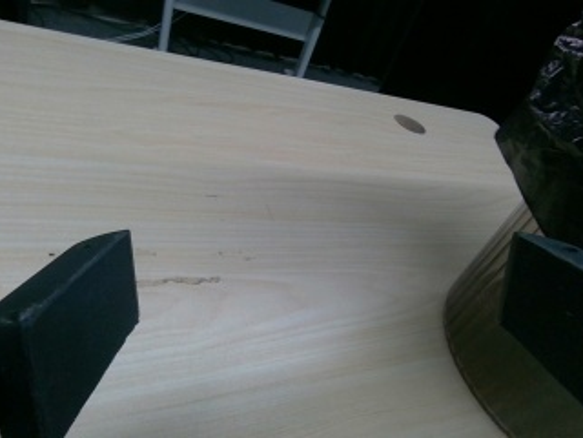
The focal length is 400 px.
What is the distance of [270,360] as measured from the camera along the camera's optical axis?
8.98 inches

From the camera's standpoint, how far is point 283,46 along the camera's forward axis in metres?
2.489

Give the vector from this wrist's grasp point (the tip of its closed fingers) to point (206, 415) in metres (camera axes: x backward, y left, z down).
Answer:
(-0.081, 0.049, 0.090)

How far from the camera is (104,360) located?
7.4 centimetres

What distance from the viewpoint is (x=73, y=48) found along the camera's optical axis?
0.416 meters

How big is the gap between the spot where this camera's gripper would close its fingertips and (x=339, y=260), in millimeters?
200

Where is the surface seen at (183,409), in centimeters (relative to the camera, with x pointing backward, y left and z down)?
(-19.3, 5.3, 9.4)

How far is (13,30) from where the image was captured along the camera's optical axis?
15.86 inches

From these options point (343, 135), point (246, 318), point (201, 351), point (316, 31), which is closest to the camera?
point (201, 351)

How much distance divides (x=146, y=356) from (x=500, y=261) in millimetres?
216

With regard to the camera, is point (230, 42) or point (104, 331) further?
point (230, 42)

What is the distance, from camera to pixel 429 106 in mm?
655

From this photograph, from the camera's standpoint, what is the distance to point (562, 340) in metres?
0.084

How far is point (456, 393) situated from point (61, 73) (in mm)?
428

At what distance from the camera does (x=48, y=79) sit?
358mm

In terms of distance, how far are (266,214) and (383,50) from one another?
266.7 cm

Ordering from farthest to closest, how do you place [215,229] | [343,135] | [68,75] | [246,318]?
1. [343,135]
2. [68,75]
3. [215,229]
4. [246,318]

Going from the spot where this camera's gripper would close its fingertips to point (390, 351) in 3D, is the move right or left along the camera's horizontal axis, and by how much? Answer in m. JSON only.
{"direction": "right", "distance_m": 0.059}

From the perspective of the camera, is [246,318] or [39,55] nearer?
[246,318]

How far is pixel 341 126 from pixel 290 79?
0.376 ft

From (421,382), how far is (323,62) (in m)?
2.652

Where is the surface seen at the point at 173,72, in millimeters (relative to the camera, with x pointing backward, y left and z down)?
(-448, 134, -168)

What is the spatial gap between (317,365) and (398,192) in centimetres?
23.4

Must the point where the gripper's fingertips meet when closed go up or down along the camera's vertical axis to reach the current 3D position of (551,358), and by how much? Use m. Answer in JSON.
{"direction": "down", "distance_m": 0.023}

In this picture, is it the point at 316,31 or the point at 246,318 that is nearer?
the point at 246,318

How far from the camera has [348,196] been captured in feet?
1.244

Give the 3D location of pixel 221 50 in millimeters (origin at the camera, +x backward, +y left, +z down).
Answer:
(-2273, 406, -975)
